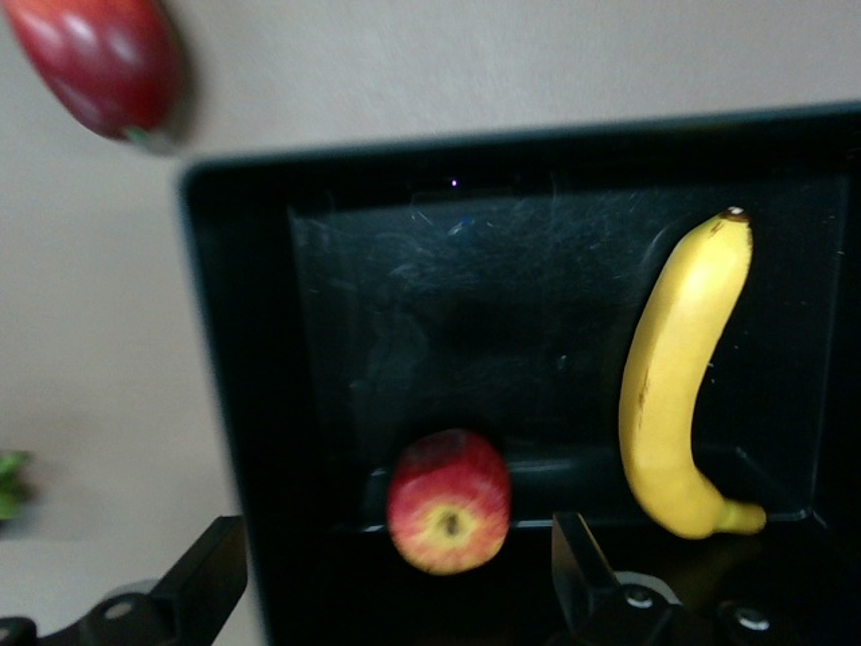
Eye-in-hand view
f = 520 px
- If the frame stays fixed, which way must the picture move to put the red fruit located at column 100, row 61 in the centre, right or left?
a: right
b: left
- a
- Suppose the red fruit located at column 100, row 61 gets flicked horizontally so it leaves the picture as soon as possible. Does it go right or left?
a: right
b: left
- b
